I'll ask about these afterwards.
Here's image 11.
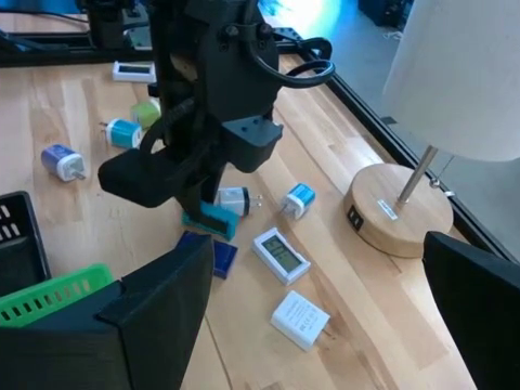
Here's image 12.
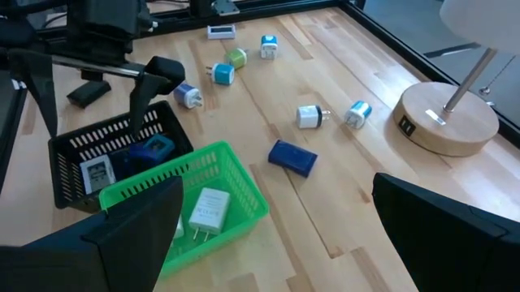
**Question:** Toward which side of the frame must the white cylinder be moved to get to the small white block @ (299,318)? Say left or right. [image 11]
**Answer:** left

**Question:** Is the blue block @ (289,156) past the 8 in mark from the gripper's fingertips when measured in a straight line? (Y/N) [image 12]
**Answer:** Y.

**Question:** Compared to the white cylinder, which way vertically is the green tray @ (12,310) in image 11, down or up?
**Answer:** down

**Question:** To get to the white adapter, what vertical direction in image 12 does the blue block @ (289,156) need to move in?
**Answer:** down

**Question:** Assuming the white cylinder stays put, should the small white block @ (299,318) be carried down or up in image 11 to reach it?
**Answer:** up

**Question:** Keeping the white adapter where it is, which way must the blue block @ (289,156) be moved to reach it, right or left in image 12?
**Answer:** left

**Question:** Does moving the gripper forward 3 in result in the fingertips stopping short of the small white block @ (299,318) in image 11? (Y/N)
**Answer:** Y.

